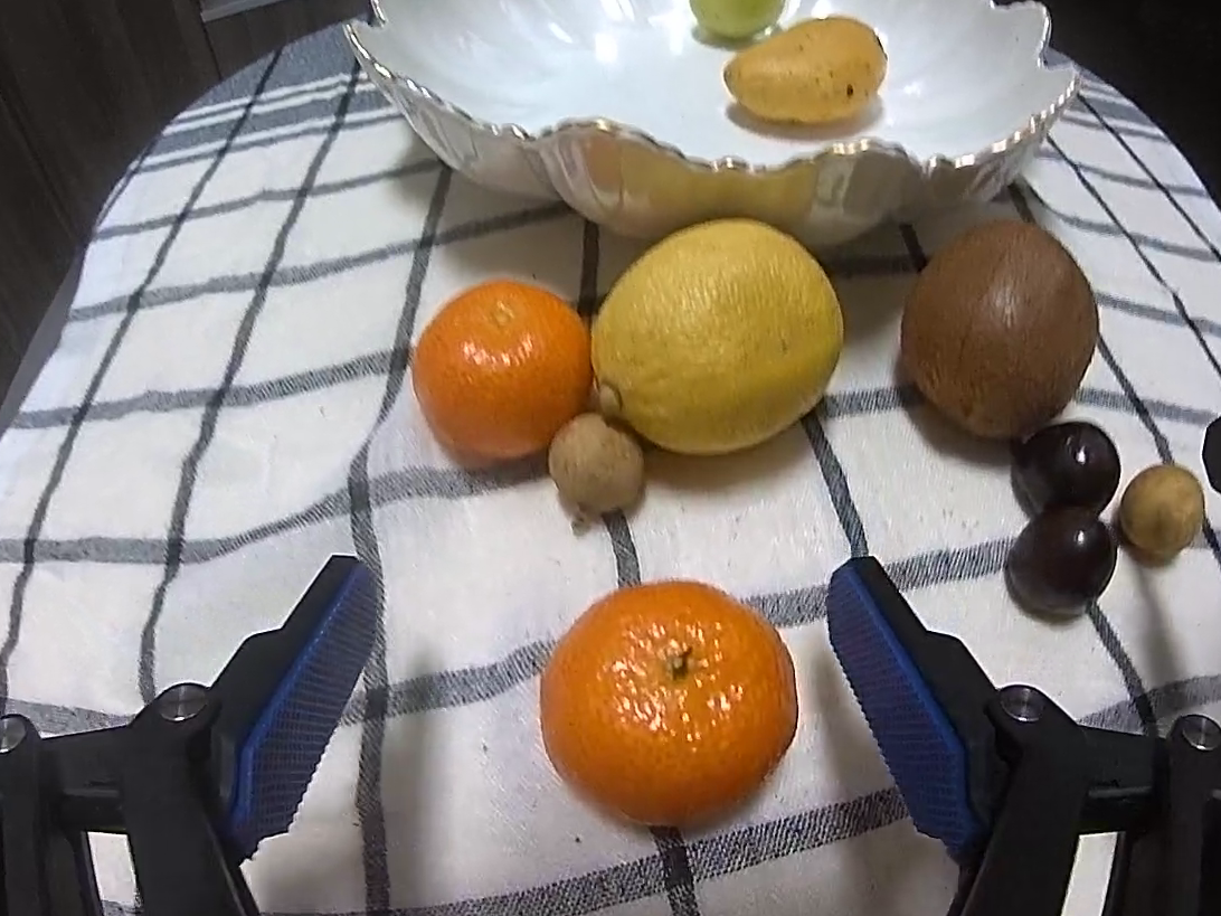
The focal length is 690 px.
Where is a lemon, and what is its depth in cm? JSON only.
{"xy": [718, 341], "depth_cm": 14.3}
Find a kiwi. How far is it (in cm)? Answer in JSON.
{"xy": [1003, 315], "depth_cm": 15.0}
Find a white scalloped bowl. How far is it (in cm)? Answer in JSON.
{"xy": [543, 58], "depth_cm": 30.6}
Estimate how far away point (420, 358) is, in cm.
16.4
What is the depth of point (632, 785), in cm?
9.9
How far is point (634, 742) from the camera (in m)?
0.100
